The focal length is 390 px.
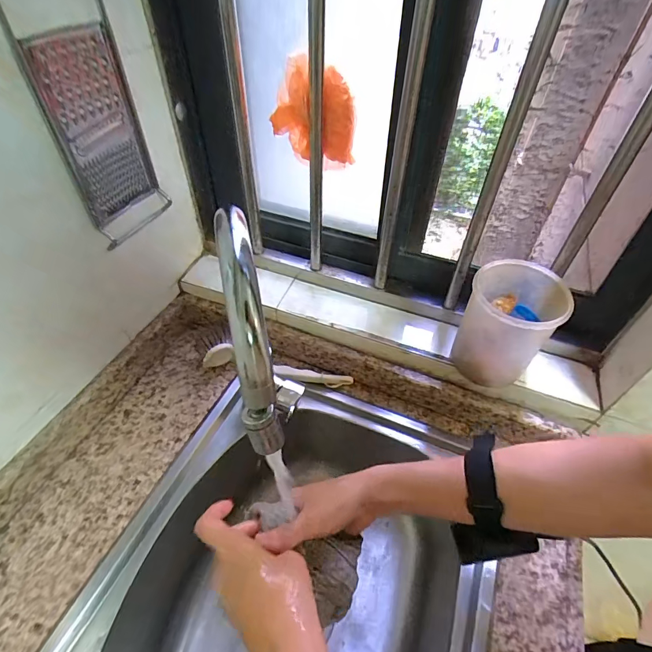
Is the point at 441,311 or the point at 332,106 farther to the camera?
the point at 441,311

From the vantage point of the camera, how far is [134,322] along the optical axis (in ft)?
1.768

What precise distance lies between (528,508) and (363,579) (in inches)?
13.91

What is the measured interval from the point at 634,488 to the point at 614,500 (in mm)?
16

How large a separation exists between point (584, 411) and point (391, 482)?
289 millimetres

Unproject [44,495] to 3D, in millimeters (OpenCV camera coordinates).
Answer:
(-330, 199, 457)

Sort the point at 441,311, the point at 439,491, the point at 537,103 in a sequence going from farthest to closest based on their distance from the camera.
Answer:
the point at 441,311, the point at 537,103, the point at 439,491

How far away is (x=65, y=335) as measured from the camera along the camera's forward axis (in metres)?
0.459

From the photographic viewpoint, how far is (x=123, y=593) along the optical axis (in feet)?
1.335

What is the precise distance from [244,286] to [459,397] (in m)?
0.359

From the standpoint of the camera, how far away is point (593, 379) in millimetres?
495

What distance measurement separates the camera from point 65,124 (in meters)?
0.377

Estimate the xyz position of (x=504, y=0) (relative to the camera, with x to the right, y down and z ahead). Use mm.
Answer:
(162, -295, 353)

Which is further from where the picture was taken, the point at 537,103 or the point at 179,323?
the point at 179,323

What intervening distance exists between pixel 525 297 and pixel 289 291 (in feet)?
1.050

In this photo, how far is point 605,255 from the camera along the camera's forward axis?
1.495 feet

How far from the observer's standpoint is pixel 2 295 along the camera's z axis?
0.401 meters

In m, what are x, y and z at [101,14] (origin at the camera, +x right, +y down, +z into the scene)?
(-0.220, -0.305, 0.381)

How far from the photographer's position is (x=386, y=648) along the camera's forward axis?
20.15 inches

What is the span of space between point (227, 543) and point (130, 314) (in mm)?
350

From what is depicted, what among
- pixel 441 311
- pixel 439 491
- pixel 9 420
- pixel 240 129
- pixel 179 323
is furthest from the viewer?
pixel 179 323

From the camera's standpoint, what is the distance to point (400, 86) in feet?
1.203

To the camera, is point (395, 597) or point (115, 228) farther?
point (395, 597)
